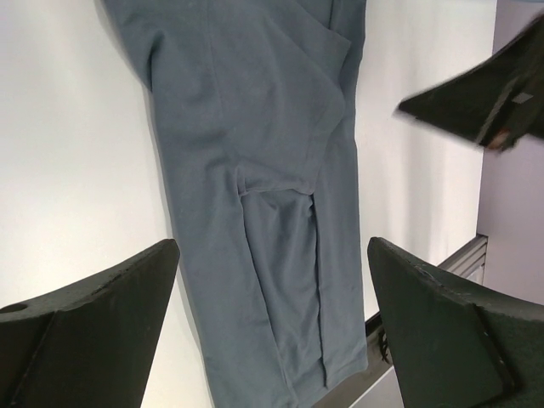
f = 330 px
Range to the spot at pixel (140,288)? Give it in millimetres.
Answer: 109 millimetres
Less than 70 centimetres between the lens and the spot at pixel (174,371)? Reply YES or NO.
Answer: YES
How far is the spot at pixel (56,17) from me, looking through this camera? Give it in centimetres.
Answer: 23.4 centimetres
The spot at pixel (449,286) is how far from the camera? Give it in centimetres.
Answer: 8.8 centimetres
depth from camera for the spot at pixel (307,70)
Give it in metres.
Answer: 0.359 metres
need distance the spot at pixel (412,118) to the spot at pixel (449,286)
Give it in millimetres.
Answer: 247 millimetres
